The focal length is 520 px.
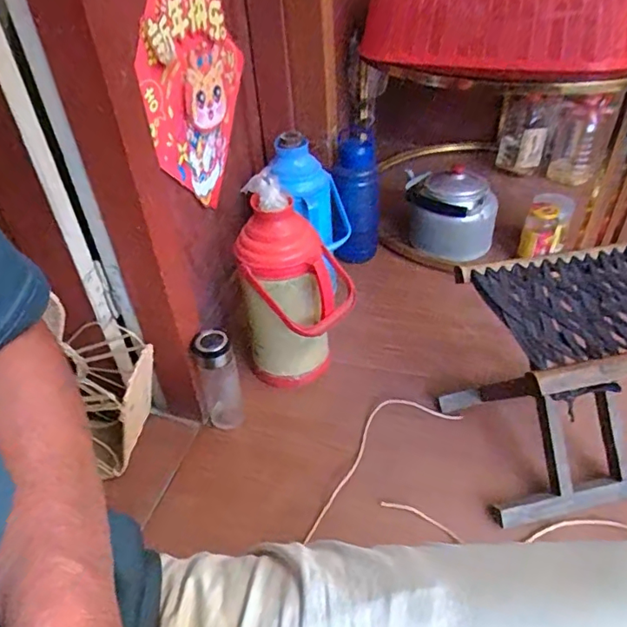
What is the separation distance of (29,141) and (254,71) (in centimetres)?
57.9

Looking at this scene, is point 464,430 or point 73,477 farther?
point 464,430

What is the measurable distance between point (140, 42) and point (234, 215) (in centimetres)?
45.3

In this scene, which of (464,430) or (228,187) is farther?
(228,187)

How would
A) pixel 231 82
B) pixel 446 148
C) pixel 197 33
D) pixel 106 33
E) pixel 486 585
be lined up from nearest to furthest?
pixel 486 585 < pixel 106 33 < pixel 197 33 < pixel 231 82 < pixel 446 148

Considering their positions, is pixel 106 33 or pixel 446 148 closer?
pixel 106 33

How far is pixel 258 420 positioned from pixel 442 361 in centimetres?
39.4

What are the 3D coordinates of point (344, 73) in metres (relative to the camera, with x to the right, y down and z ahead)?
(0.067, -0.520, 1.127)

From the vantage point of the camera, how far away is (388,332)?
1.132m

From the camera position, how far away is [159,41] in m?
0.754

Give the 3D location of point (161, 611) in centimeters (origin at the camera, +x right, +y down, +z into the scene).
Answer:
(-9.0, 17.7, 30.9)

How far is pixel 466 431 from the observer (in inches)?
36.00

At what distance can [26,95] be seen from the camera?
61.6 cm

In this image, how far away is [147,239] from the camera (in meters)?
0.710

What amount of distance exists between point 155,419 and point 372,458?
17.01 inches

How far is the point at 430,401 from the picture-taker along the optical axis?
3.195ft

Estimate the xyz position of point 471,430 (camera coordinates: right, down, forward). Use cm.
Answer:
(27.7, 20.5, 91.2)

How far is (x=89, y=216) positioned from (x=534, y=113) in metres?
1.397

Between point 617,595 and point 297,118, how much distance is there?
3.642 ft

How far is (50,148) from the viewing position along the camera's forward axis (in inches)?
26.19

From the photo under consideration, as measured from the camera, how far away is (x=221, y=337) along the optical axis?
85.4 centimetres

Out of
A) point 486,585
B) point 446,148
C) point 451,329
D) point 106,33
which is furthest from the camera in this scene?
point 446,148

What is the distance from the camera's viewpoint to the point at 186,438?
1.015 metres
